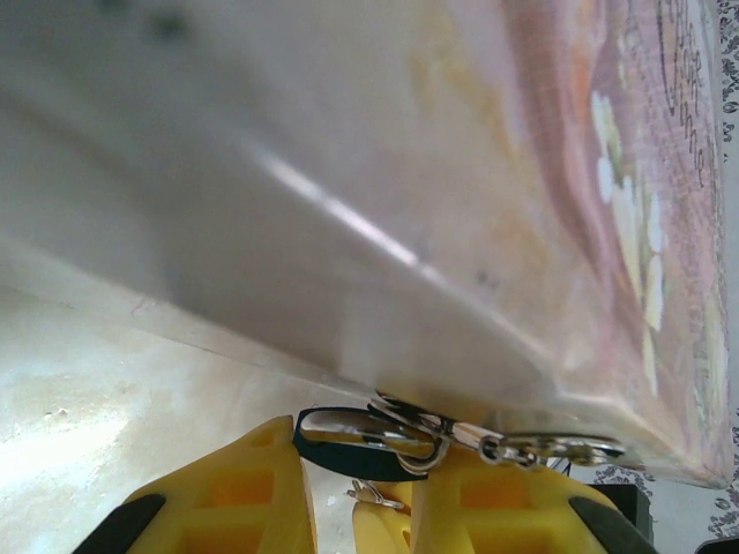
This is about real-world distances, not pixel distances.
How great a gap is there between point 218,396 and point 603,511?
13.3cm

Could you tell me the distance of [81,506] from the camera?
13.2 centimetres

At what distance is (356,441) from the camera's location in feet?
0.239

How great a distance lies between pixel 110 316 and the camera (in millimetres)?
127

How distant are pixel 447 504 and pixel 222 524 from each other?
1.19 inches

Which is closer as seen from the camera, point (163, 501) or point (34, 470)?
point (163, 501)

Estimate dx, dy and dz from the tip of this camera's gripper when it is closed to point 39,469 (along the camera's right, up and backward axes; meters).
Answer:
(-0.088, -0.017, -0.028)

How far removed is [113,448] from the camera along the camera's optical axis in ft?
0.446

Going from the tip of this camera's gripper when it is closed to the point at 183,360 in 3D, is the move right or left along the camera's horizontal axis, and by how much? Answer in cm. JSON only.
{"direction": "left", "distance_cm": 6.0}

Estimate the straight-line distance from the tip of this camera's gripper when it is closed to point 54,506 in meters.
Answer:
0.097

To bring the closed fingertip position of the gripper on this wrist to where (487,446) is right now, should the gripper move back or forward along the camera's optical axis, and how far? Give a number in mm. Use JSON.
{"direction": "back", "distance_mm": 22}

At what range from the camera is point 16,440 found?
0.116 m

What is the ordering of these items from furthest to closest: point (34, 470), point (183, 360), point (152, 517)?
point (183, 360) → point (34, 470) → point (152, 517)

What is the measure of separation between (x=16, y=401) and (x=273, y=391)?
87 millimetres

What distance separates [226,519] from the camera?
59mm

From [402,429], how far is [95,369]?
99 mm

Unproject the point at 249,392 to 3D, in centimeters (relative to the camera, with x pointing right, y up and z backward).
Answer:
(-4.3, -4.3, -17.4)

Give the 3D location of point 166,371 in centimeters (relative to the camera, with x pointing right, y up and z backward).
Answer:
(-6.3, -2.9, -14.5)

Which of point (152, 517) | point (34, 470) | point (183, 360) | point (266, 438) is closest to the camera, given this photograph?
point (152, 517)

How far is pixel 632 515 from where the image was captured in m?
0.156

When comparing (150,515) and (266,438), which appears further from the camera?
(266,438)

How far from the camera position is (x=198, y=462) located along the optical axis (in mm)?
73

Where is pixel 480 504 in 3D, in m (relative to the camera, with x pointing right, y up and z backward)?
(0.018, -0.034, -0.069)

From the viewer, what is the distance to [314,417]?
0.250 feet
